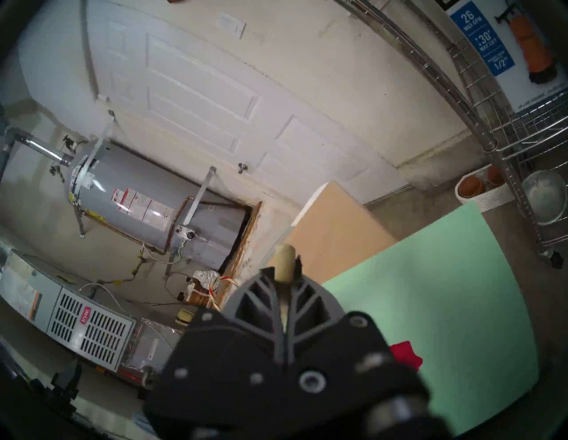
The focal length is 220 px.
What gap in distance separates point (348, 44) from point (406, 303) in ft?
2.706

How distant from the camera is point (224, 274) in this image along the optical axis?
1.780m

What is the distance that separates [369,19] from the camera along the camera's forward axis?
8.60 inches

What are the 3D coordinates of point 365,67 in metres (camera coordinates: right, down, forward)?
(0.301, -0.525, 0.703)

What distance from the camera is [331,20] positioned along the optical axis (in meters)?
0.598

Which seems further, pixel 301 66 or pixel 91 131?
pixel 91 131

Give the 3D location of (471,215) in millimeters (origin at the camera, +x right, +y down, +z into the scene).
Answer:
(140, 0, 139)

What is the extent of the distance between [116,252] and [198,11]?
2.015m

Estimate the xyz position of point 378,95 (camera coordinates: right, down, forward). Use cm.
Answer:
(37.4, -46.3, 77.7)

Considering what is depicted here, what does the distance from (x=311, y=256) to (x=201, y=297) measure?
1.642 meters

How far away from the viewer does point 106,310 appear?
1.135 meters

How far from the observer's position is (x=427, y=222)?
1.036 meters

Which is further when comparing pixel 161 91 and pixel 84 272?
pixel 84 272

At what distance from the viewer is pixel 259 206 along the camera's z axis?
1.857 metres

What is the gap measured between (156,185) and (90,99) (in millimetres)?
813

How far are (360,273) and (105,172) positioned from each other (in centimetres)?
191.3

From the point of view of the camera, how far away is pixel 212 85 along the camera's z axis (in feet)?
3.344

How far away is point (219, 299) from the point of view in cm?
149.4

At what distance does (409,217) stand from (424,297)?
3.867 feet

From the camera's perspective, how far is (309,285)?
10.2cm

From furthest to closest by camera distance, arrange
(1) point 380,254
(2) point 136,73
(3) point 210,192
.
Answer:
1. (3) point 210,192
2. (2) point 136,73
3. (1) point 380,254

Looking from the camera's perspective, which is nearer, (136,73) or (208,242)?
(136,73)

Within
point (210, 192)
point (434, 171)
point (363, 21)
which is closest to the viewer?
point (363, 21)
